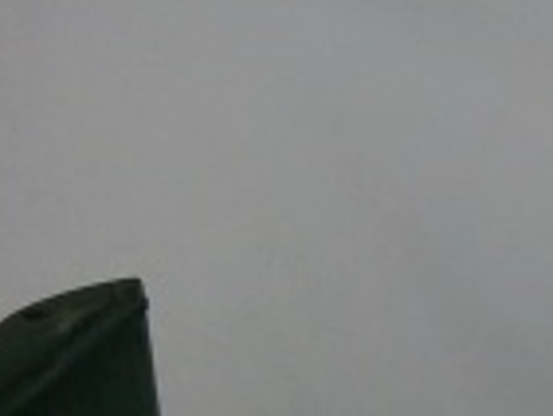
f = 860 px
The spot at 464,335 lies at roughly 19.1 centimetres from the camera.
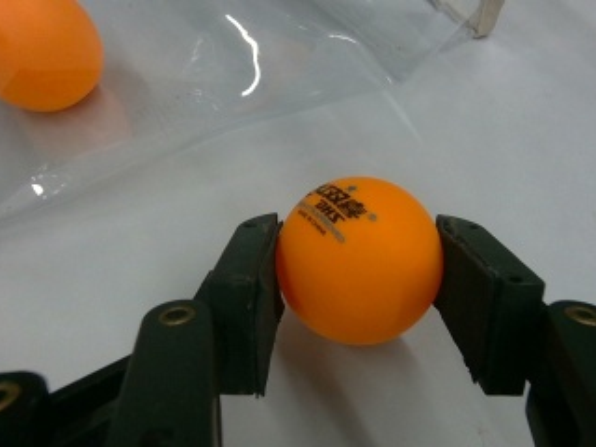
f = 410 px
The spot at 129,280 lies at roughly 12.4 centimetres from the camera.
